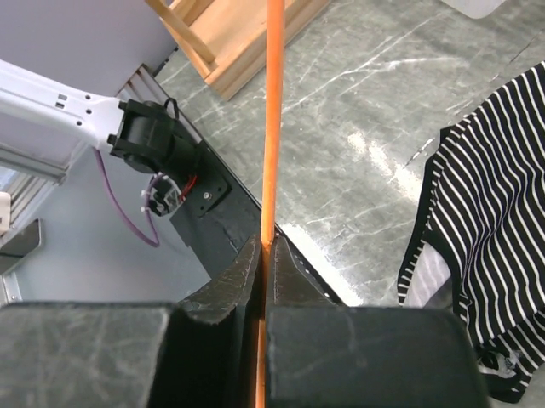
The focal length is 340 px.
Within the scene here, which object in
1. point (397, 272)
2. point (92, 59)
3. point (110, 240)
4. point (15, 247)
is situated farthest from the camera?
point (15, 247)

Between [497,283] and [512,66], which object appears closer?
[497,283]

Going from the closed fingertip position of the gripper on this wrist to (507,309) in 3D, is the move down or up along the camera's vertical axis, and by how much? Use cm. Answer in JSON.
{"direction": "down", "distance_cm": 7.5}

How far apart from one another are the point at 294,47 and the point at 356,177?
0.250 meters

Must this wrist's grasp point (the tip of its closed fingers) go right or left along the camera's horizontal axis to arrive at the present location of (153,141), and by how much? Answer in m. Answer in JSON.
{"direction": "left", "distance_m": 0.160}

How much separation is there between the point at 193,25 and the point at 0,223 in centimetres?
61.6

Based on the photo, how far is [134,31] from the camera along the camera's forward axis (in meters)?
0.653

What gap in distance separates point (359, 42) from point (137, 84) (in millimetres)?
462

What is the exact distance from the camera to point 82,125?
1.310 ft

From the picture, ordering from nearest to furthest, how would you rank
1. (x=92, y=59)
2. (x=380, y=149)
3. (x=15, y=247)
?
(x=380, y=149) → (x=92, y=59) → (x=15, y=247)

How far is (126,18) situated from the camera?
0.631 m

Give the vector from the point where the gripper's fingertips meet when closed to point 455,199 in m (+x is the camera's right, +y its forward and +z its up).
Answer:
(0.173, 0.168, 0.021)

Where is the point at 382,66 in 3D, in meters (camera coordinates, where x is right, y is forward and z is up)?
(0.141, 0.451, 0.184)

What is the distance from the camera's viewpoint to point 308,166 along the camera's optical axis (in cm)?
46.2

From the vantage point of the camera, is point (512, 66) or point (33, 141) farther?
point (33, 141)

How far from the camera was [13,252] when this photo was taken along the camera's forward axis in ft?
2.336

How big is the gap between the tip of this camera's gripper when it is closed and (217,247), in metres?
0.352

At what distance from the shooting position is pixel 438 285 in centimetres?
28.8

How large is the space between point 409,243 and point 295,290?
326mm

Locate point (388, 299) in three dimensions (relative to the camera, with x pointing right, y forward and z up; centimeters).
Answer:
(12.3, 37.4, -10.9)

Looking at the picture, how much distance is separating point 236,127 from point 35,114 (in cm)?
26.6

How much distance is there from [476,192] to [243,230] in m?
0.291

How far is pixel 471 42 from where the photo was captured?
1.334ft

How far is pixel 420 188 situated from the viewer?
15.29 inches

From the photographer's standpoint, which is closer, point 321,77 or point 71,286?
point 321,77

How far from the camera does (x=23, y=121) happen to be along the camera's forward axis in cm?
62.7

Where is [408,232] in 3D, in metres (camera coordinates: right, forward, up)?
(0.148, 0.382, -0.034)
